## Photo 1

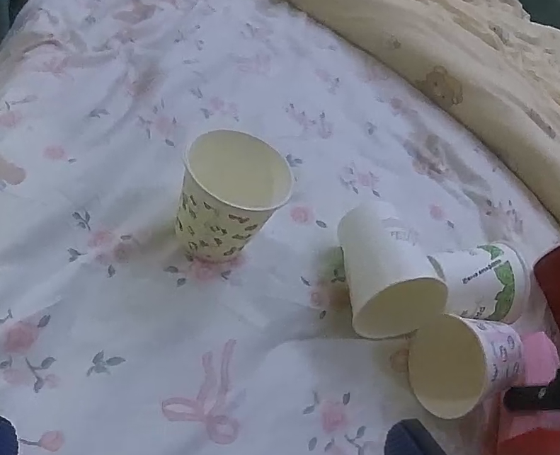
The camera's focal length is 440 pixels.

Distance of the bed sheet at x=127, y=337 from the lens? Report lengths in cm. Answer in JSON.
{"answer_cm": 24}
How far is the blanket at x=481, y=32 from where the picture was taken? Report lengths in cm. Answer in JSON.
{"answer_cm": 73}
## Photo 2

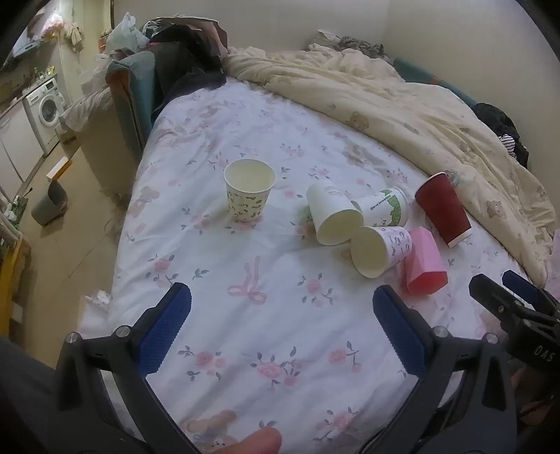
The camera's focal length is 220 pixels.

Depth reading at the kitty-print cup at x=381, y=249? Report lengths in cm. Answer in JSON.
{"answer_cm": 24}
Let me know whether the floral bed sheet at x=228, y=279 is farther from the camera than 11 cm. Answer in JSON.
{"answer": true}
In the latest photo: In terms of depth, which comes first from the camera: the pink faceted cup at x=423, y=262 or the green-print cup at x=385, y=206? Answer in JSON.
{"answer": "pink faceted cup"}
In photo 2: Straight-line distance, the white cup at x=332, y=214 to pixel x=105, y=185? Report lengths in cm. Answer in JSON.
{"answer_cm": 101}
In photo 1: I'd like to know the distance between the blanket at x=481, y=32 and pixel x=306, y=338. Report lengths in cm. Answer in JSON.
{"answer_cm": 75}
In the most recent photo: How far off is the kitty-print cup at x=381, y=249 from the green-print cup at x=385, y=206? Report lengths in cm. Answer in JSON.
{"answer_cm": 8}
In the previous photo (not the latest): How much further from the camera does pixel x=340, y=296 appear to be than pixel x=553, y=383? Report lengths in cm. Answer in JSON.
{"answer_cm": 8}
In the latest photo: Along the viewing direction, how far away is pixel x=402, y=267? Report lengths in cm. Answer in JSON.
{"answer_cm": 29}
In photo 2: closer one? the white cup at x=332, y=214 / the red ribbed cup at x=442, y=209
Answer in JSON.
{"answer": "white cup"}
